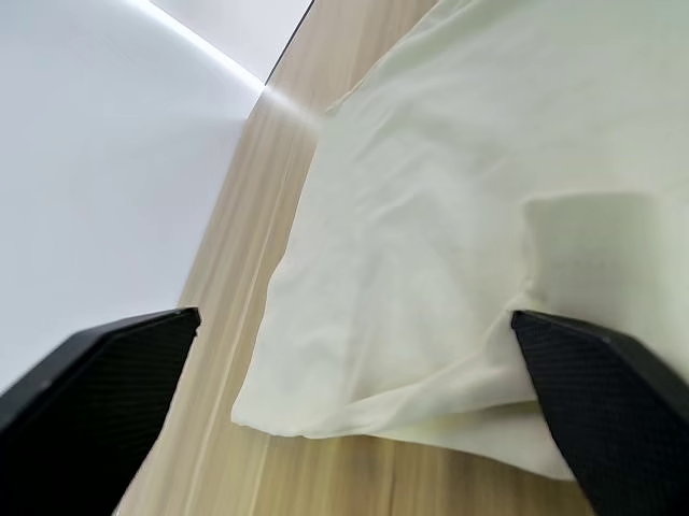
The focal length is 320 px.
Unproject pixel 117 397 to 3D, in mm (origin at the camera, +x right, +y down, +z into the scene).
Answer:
(-44, 22, 61)

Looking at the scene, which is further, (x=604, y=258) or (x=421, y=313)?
(x=421, y=313)

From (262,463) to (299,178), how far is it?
254 mm

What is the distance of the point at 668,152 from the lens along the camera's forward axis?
0.09m

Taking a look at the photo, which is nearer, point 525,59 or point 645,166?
point 645,166

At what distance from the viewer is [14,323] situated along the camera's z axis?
0.50m

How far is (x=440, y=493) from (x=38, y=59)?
2.960 ft

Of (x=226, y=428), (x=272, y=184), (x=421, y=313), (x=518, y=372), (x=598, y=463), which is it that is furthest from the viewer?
(x=272, y=184)

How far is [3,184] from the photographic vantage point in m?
0.52

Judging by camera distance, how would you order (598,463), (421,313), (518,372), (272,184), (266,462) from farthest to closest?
(272,184) > (266,462) > (421,313) > (518,372) > (598,463)

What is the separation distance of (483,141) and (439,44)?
0.328 feet

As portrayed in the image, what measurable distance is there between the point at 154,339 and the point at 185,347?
0.048 feet

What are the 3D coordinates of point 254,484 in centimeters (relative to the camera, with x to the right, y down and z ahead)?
(-5.7, 12.3, 19.7)

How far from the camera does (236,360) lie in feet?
0.96

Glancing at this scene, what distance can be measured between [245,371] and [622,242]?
256mm

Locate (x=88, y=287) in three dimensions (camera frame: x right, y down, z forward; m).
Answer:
(-0.457, 0.012, 0.572)

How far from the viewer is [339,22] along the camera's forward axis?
0.43 metres

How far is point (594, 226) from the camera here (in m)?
0.09

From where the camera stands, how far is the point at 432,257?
0.471ft

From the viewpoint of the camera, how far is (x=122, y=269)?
607 millimetres

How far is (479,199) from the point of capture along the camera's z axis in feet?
0.44

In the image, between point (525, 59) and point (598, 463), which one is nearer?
point (598, 463)

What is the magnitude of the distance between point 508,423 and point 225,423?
23.3cm
